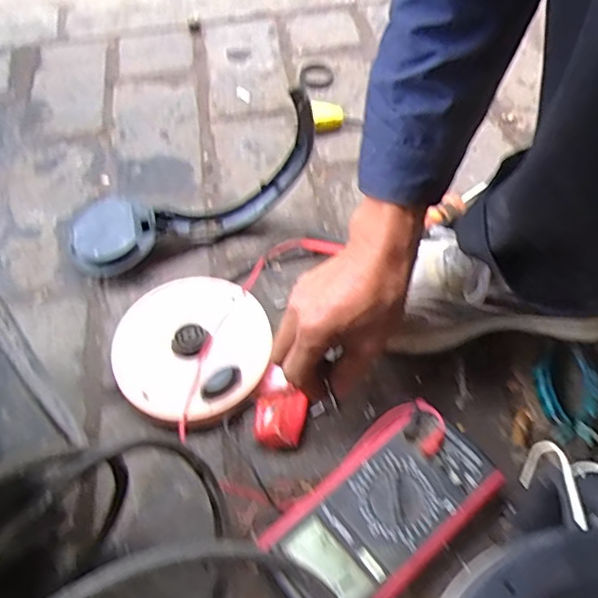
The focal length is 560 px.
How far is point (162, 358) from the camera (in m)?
0.494
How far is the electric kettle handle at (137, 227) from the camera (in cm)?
55.5
